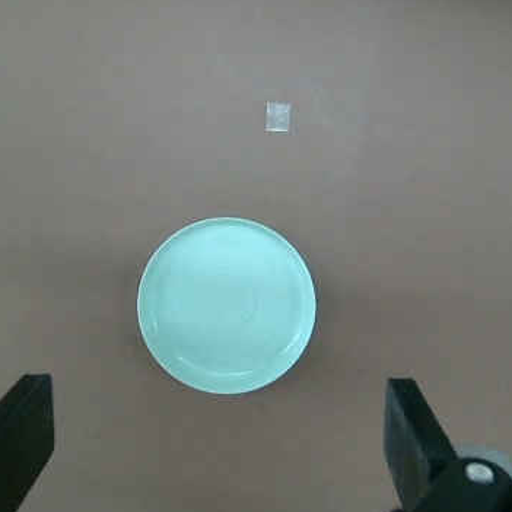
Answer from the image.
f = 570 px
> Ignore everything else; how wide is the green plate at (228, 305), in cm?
Approximately 18.5 cm.
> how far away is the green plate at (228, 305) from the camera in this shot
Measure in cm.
Somewhere near 60.1 cm.
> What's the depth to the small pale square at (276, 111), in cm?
59.7 cm or so.
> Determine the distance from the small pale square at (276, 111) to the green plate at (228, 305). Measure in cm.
~21.2 cm
